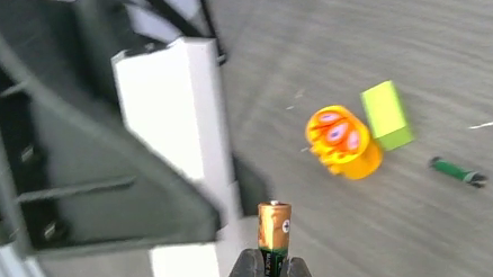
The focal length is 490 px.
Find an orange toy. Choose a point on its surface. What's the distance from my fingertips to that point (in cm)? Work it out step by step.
Where the fingertips would meet: pixel (275, 267), depth ≈ 14.9 cm
Orange toy: pixel (343, 148), depth ≈ 39.3 cm
Forward = object depth - fingertip depth = 39.3 - 14.9 = 24.4 cm
Right of the fingertips ≈ 5.0 cm
Down from the fingertips ≈ -6.9 cm
Straight-line distance = √(forward² + right² + down²) = √(24.4² + 5.0² + (-6.9)²) = 25.8 cm
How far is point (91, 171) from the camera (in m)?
0.177
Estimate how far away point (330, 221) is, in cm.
41.2
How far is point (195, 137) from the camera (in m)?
0.166
